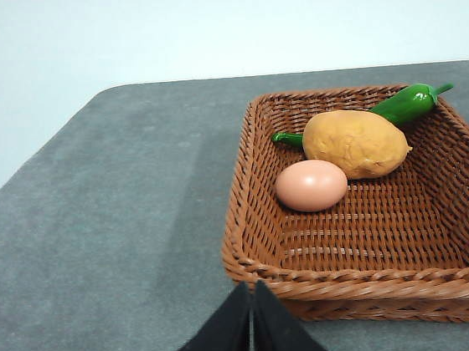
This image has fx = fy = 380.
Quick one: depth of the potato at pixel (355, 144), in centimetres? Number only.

32.4

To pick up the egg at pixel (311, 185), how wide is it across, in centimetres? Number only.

5.9

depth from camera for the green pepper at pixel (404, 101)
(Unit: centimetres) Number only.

36.7

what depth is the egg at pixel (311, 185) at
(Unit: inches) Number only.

11.9

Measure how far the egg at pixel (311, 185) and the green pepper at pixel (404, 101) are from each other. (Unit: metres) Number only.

0.145

